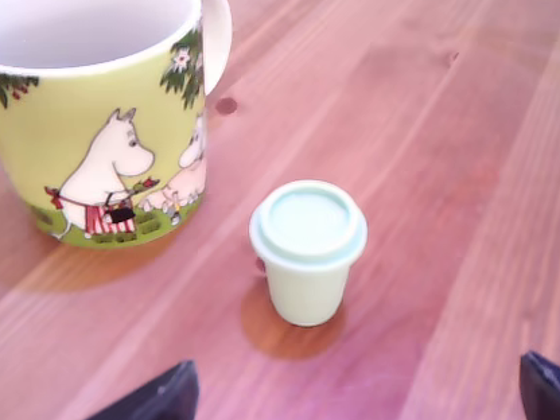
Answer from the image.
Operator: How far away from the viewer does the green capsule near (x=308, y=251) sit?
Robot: 0.179 m
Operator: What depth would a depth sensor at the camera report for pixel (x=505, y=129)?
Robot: 0.290 m
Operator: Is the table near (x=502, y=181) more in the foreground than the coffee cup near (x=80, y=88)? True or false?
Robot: false
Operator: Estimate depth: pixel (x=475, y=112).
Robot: 0.300 m
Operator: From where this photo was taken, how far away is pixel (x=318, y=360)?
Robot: 0.199 m
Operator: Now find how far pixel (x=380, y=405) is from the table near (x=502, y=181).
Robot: 0.126 m
